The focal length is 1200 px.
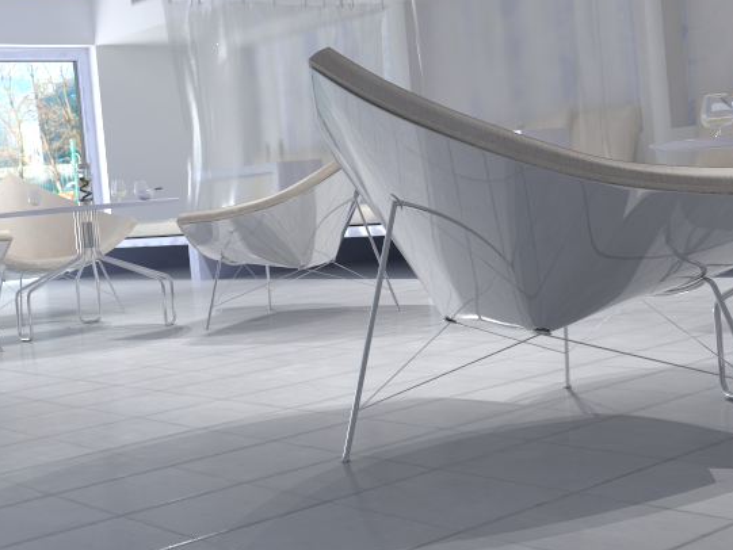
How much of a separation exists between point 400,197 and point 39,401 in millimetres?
1464

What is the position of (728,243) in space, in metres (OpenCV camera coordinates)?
(0.63, -0.06, 2.14)

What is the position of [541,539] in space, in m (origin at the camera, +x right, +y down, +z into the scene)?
(0.23, 0.36, 1.66)

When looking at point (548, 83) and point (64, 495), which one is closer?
point (64, 495)

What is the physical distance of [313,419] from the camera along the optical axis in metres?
2.66

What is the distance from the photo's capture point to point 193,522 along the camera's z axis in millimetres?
1876

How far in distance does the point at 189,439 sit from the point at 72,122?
1028 cm

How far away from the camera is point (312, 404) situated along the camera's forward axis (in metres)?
2.85

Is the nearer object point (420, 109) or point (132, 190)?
point (420, 109)

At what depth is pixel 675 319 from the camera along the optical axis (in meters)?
3.88

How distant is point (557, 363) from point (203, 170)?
502 centimetres

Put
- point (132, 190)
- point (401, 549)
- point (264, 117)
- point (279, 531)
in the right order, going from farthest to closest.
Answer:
point (132, 190)
point (264, 117)
point (279, 531)
point (401, 549)

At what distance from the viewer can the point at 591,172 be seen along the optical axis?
1.95 meters

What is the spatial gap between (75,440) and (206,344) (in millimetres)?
1613

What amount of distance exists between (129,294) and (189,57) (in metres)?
1.71

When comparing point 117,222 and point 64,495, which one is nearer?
point 64,495

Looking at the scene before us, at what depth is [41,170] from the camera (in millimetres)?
12036

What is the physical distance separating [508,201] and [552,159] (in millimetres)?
117

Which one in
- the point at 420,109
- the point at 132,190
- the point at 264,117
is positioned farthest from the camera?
the point at 132,190

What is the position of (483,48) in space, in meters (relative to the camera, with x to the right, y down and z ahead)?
(0.62, -1.22, 6.47)

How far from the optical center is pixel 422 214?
2204mm

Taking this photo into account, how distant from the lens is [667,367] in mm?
2970

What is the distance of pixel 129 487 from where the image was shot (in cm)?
214
